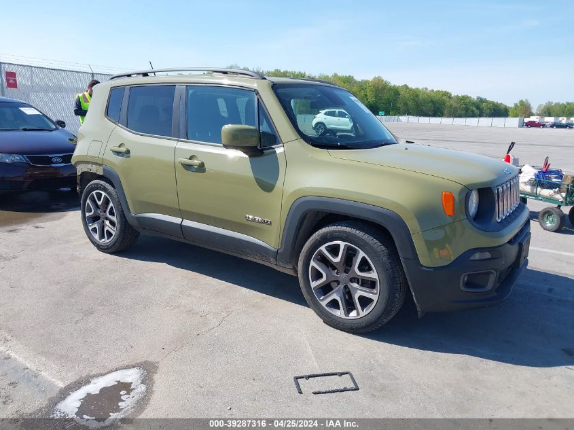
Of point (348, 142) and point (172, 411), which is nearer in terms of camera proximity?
point (172, 411)

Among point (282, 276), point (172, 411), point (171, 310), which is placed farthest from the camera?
point (282, 276)

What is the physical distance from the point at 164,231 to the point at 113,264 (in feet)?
2.50

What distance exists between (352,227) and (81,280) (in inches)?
106

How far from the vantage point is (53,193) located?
885cm

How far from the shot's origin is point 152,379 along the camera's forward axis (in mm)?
2918

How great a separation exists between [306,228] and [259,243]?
18.3 inches

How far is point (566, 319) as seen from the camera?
12.5ft

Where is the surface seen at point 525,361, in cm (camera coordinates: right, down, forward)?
(163, 100, 321)

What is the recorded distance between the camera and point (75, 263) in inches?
194

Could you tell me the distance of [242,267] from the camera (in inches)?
193

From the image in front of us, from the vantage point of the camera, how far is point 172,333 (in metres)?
3.47

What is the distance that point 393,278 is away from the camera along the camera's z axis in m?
3.26

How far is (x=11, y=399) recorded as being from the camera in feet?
8.85

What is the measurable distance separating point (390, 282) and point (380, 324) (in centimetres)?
36

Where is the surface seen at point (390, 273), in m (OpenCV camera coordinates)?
(0.72, 0.41, 3.25)

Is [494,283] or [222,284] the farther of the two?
[222,284]

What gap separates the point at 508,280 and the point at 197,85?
121 inches

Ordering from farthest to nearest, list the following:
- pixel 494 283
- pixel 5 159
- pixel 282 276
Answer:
1. pixel 5 159
2. pixel 282 276
3. pixel 494 283

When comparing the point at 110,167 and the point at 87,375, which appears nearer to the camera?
the point at 87,375

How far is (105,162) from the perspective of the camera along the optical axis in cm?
492

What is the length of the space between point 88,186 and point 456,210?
3925 mm

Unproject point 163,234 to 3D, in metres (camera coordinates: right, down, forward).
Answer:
(-1.22, 0.19, 4.63)
